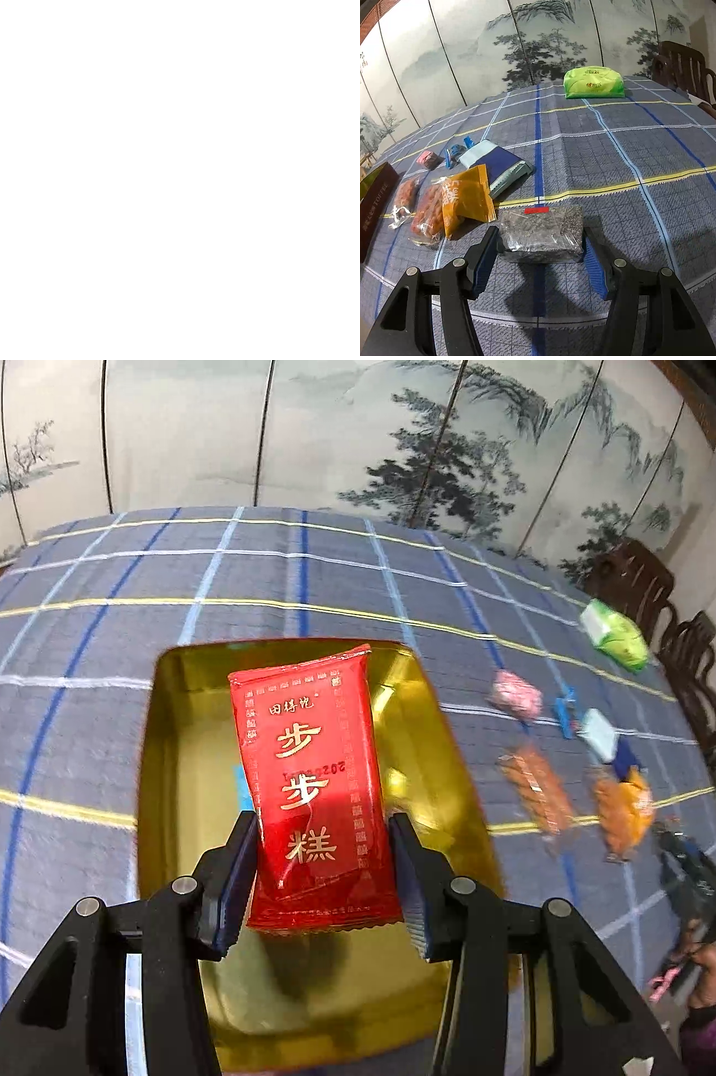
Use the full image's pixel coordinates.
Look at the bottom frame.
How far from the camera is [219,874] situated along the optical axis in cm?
7.3

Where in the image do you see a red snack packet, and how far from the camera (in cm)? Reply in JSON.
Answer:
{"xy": [311, 784], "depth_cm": 10.1}

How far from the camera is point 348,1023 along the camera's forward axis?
13.0 cm

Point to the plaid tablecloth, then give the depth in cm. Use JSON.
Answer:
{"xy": [52, 669], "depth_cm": 20.6}

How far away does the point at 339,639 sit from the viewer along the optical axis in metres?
0.225

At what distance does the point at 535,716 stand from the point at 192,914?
1.009 ft

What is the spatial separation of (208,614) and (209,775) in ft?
0.540

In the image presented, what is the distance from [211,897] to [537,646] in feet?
1.478

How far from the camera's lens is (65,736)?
17.9 cm

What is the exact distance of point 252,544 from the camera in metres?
0.374

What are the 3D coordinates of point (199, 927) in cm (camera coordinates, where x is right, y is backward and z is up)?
(-3.4, -5.7, -4.6)

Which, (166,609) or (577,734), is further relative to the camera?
(577,734)

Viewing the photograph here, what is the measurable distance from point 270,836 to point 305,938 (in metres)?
0.105

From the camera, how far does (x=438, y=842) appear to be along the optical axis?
0.189 metres

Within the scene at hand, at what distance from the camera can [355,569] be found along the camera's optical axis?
1.257 feet

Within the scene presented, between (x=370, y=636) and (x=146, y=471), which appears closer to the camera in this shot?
(x=370, y=636)

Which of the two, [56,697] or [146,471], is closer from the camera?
[56,697]

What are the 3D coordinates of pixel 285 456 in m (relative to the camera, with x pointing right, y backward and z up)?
(-0.185, -0.749, 0.761)

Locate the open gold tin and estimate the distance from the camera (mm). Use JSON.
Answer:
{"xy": [173, 746], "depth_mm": 193}

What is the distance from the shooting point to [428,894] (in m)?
0.071
